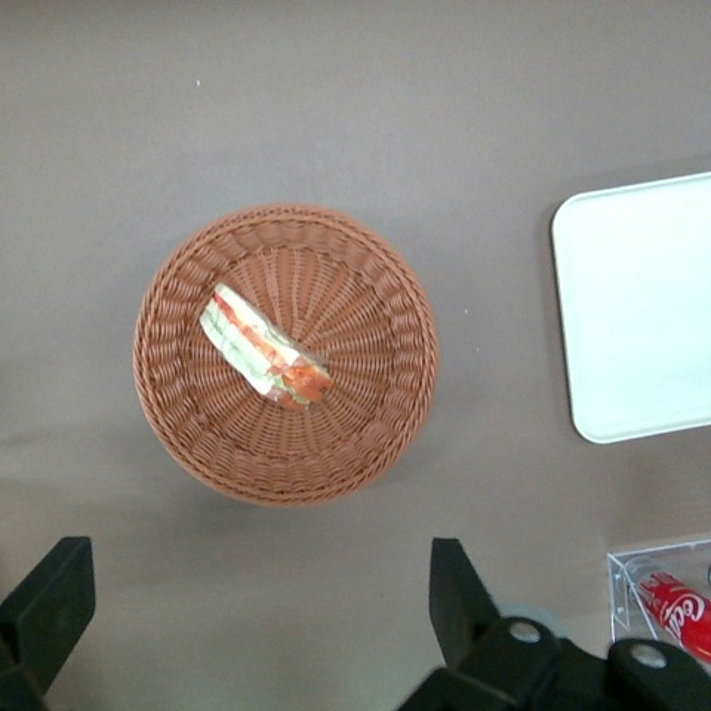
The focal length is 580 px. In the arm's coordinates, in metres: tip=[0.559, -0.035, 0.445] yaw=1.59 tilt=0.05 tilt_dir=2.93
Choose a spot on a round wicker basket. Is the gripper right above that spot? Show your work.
Round wicker basket: at (350, 431)
Going straight down, the gripper lands at: (288, 379)
Offset right in the image ≈ 0.062 m
Offset up in the image ≈ -0.069 m
Image right, in the arm's axes = (cos(yaw), sin(yaw)) = (cos(1.59), sin(1.59)) = (-0.019, 1.000)
Image up, in the arm's axes = (-sin(yaw), cos(yaw)) = (-1.000, -0.019)
Move = offset right × image right + offset up × image up = 0.062 × (-0.019, 1.000) + (-0.069) × (-1.000, -0.019) = (0.068, 0.063) m
Goal = tip + move = (0.559, -0.035) + (0.068, 0.063) = (0.627, 0.028) m
Length of the move = √(0.068² + 0.063²) = 0.093 m
Lined up (within 0.02 m)? 0.093 ≥ 0.02, so no
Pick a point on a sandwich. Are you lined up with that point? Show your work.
Sandwich: at (264, 348)
Going straight down, the gripper lands at: (288, 379)
Offset right in the image ≈ -0.020 m
Offset up in the image ≈ 0.026 m
Image right, in the arm's axes = (cos(yaw), sin(yaw)) = (cos(1.59), sin(1.59)) = (-0.019, 1.000)
Image up, in the arm's axes = (-sin(yaw), cos(yaw)) = (-1.000, -0.019)
Move = offset right × image right + offset up × image up = -0.020 × (-0.019, 1.000) + 0.026 × (-1.000, -0.019) = (-0.026, -0.020) m
Goal = tip + move = (0.559, -0.035) + (-0.026, -0.020) = (0.533, -0.055) m
Length of the move = √((-0.026)² + (-0.020)²) = 0.033 m
Lined up (within 0.02 m)? 0.033 ≥ 0.02, so no
